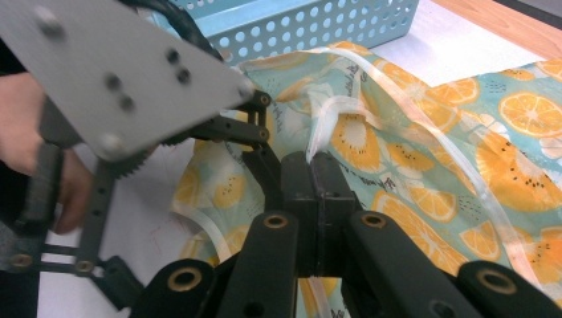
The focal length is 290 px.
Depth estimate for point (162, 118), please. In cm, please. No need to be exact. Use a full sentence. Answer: The camera is separated from point (162, 118) by 11 cm.
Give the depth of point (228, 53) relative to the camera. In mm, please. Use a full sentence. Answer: The camera sees point (228, 53) at a depth of 260 mm.
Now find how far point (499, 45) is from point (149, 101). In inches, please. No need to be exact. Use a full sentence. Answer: Between point (149, 101) and point (499, 45), the distance is 15 in.
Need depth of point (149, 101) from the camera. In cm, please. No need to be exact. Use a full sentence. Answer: The range from the camera to point (149, 101) is 11 cm.
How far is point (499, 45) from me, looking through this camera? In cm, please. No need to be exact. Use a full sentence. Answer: The range from the camera to point (499, 45) is 32 cm.
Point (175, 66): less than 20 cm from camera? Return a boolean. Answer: true
